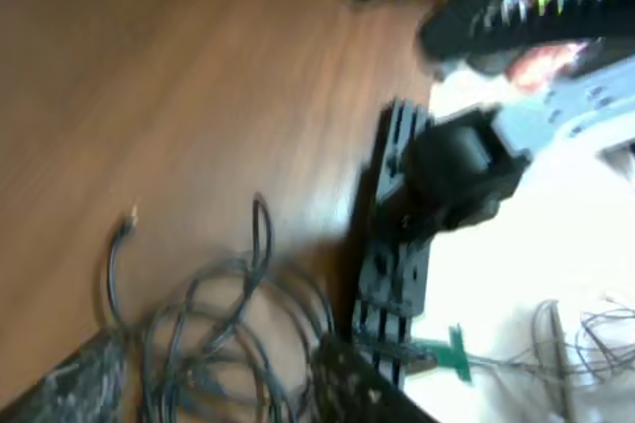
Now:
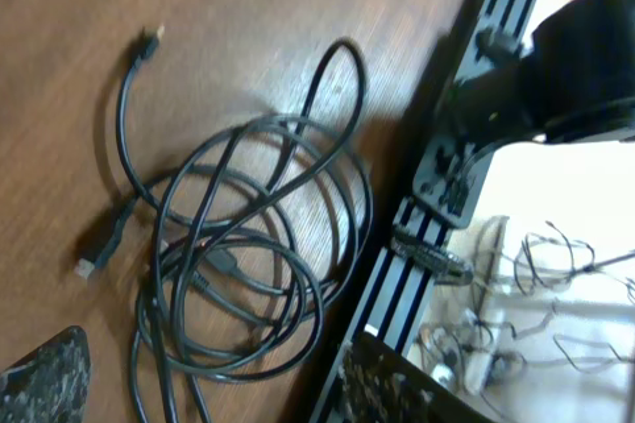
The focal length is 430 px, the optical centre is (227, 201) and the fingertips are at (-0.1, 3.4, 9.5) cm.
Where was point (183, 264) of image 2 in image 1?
[169, 389]
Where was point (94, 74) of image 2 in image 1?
[89, 254]
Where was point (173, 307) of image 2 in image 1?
out of view
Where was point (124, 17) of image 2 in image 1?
[109, 209]
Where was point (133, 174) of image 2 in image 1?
[124, 323]
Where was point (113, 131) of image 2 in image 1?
[106, 293]
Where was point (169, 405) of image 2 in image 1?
out of view
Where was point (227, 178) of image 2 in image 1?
[201, 313]
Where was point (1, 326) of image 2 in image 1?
out of view
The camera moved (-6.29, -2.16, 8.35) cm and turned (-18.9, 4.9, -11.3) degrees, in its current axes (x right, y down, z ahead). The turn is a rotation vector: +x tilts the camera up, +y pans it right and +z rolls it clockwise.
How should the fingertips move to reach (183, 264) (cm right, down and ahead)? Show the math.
In image 1: (169, 389)
Lens distortion: small
Corrected for the turn = (169, 389) rotated by (18.9, -4.9, 11.3) degrees = (117, 222)
Disparity in x = 117 - 183 = -66 px
Pixels from centre = 117 - 227 = -110 px
Depth = (focal length * move right - pixels from centre * move ahead) / disparity = (430 * (-6.29) - (-110) * 8.35) / (-66) = (-2704.7 - (-918.5)) / (-66) = -1786.2 / (-66) = 27.1 cm
Right of the camera = (x - centre x) * depth / focal length = (183 - 227) * 27.1 / 430 = -2.8 cm
Down from the camera = (y - centre y) * depth / focal length = (264 - 201) * 27.1 / 430 = 4.0 cm
Offset = (right, down, depth) - fingertips = (-2.8, 4.0, 27.1) - (-0.1, 3.4, 9.5) = (-2.7, 0.6, 17.6) cm
Between the fingers? no
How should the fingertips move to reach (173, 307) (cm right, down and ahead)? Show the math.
In image 1: out of view, so can't triangulate
Depth by eye ~ 27.0 cm
Right of the camera = (x - centre x) * depth / focal length = (173 - 227) * 27.0 / 430 = -3.4 cm
Down from the camera = (y - centre y) * depth / focal length = (307 - 201) * 27.0 / 430 = 6.7 cm
Offset = (right, down, depth) - fingertips = (-3.4, 6.7, 27.0) - (-0.1, 3.4, 9.5) = (-3.3, 3.3, 17.5) cm
Between the fingers? no
